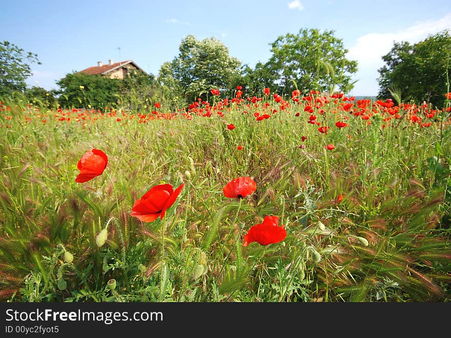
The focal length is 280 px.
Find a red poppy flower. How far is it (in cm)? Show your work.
Pixel: (155, 202)
Opposite edges: (134, 216), (183, 183)
Apparent span = √((183 - 134)² + (216 - 183)²) = 59 px
True span ≈ 8.3 cm
Distance = focal length · true span / apparent span = 280 · 8.3 / 59 = 39.4 cm
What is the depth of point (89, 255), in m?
0.40
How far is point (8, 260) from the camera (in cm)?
40.3
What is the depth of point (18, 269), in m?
0.40
